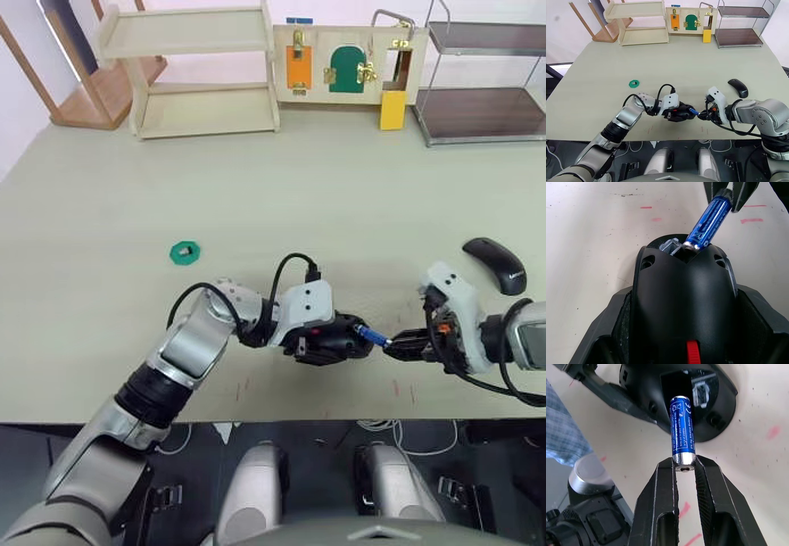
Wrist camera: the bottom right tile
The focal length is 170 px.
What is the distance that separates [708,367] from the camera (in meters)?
0.11

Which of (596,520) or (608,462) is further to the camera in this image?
(596,520)

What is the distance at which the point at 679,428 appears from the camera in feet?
0.34

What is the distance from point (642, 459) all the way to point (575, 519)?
0.21m

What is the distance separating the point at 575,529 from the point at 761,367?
315mm

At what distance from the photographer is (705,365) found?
0.11 meters

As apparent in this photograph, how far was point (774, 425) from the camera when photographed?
0.11 meters

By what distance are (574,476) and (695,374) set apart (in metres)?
0.34

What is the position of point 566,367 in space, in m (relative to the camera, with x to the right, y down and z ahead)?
(-0.073, -0.063, 0.117)

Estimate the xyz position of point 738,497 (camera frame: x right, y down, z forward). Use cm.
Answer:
(2.7, 1.6, 6.4)

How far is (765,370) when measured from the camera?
0.11 meters

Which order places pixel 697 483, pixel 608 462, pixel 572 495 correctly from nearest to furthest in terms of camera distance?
pixel 697 483 < pixel 608 462 < pixel 572 495

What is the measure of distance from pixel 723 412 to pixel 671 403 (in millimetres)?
37

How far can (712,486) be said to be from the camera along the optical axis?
67mm

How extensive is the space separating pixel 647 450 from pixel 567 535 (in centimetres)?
20.3

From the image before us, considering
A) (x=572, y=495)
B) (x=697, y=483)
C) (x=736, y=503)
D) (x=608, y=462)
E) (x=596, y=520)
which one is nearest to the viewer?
(x=736, y=503)

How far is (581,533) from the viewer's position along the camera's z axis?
26.1 centimetres

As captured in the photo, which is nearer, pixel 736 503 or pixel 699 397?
pixel 736 503

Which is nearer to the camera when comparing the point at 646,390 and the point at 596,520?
the point at 646,390

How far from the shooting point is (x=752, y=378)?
0.12 metres

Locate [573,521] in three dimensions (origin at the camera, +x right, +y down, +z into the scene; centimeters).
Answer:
(-15.8, 11.2, 27.7)

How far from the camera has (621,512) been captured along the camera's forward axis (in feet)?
1.07
